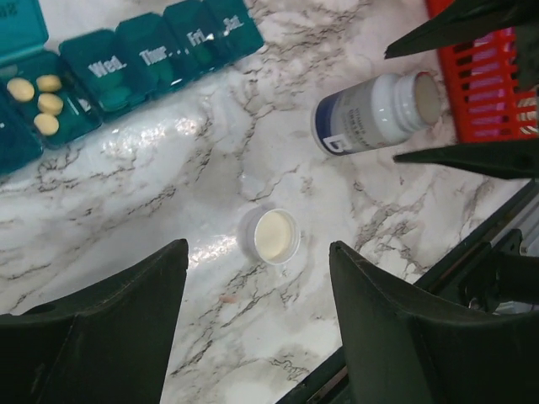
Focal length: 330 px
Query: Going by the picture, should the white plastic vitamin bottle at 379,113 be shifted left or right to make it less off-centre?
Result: Left.
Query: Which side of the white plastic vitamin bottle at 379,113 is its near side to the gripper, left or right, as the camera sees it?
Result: Left.
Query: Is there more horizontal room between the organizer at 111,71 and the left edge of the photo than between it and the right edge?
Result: No.
